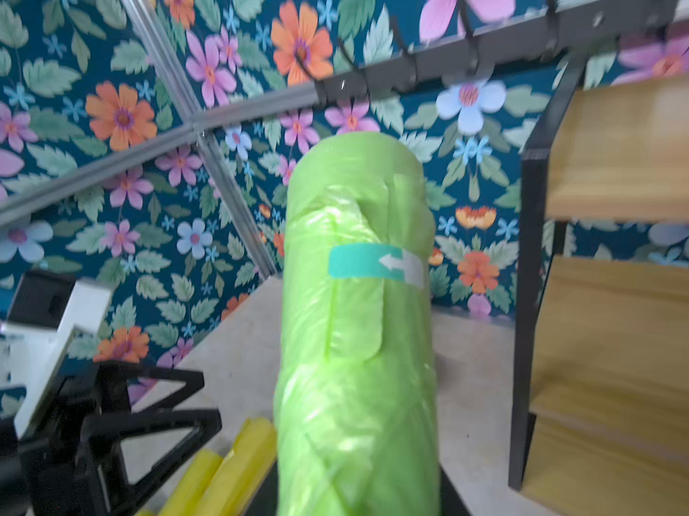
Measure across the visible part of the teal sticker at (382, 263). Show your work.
Real size: about 2.6 cm
Opposite edges: (330, 257), (422, 269)
Apparent size = sqrt((422 - 330)^2 + (269 - 257)^2) = 93 px
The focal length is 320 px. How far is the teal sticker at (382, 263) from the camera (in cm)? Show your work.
Depth = focal length * real size / apparent size = 320 * 2.6 / 93 = 8.9 cm
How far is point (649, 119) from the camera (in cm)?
19.7
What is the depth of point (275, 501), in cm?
7.6
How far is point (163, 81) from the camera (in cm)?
67.9
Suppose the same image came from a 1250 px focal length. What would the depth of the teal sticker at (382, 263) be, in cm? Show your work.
Depth = focal length * real size / apparent size = 1250 * 2.6 / 93 = 34.9 cm
